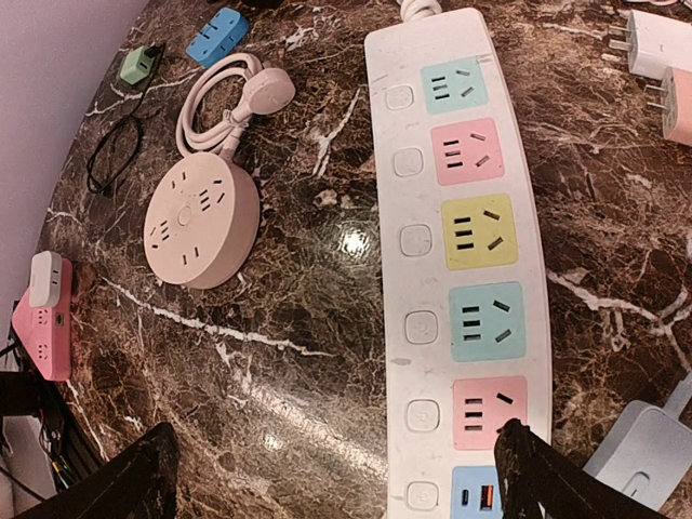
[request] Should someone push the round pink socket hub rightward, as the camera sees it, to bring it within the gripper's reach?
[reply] Yes
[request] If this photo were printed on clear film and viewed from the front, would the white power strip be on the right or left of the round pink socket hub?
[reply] Right
